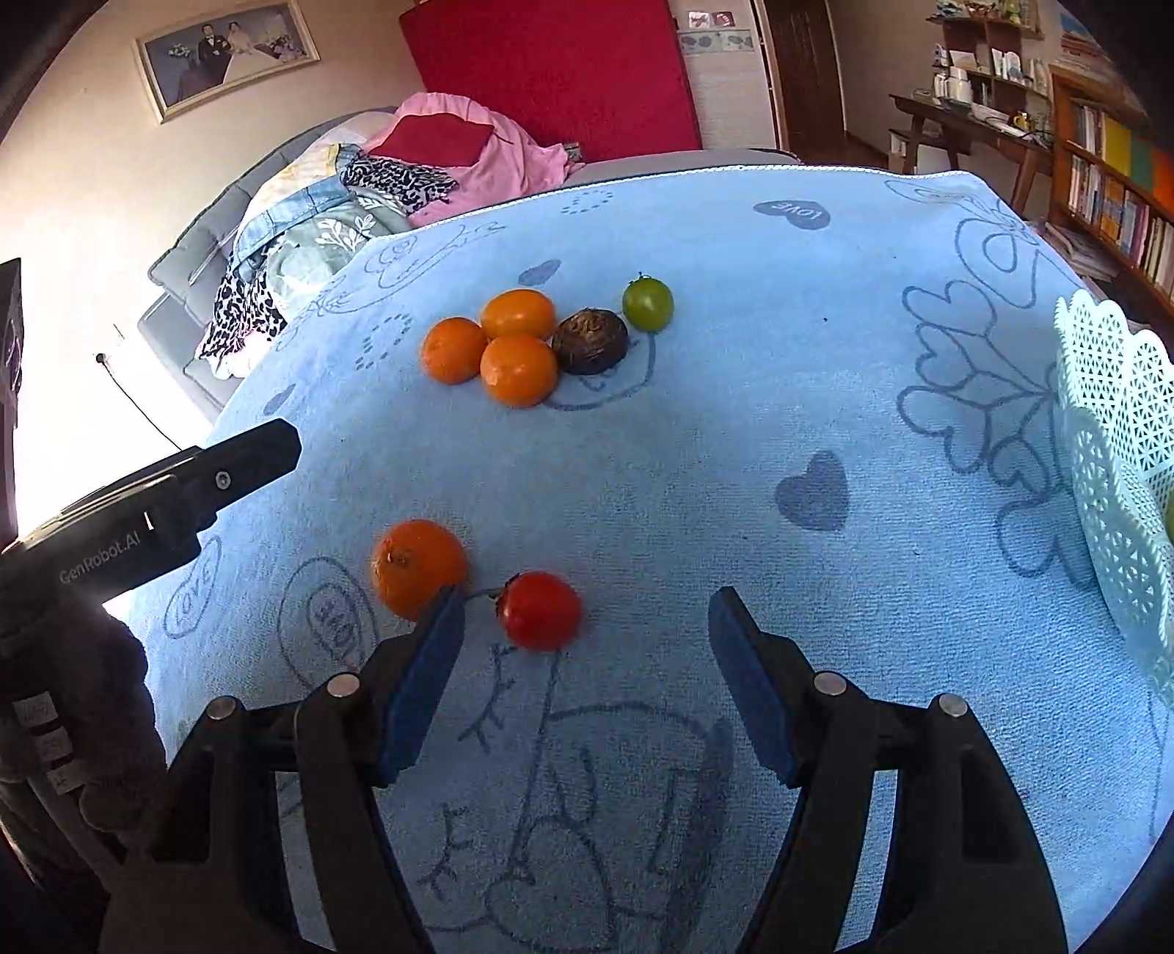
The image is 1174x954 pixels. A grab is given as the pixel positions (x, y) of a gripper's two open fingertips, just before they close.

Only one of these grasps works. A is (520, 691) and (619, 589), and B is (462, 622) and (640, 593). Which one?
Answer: B

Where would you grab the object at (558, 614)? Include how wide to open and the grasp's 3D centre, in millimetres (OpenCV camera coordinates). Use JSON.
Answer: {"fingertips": [[499, 669], [594, 569]], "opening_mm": 49, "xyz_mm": [-12, 49, 154]}

